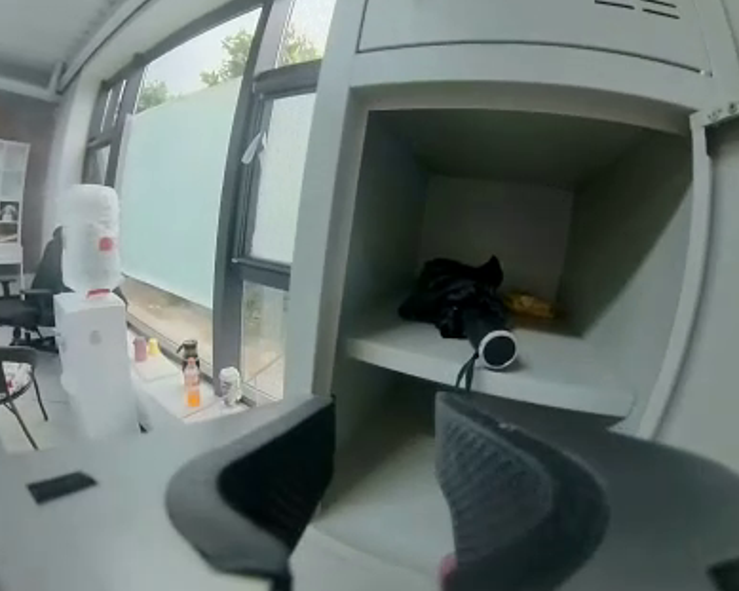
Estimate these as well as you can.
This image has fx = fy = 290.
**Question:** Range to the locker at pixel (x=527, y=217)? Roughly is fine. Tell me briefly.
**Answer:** Roughly 49 centimeters from the viewpoint.

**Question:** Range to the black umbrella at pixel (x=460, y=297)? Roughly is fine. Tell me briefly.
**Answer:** Roughly 29 centimeters from the viewpoint.

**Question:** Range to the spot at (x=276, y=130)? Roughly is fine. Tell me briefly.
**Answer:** Roughly 108 centimeters from the viewpoint.

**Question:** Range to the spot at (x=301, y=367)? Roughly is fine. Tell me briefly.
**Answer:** Roughly 23 centimeters from the viewpoint.

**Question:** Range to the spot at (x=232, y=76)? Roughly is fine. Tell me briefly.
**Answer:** Roughly 121 centimeters from the viewpoint.

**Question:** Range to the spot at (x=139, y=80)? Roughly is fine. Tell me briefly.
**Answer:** Roughly 171 centimeters from the viewpoint.

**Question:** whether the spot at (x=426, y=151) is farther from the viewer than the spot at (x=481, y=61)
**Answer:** Yes

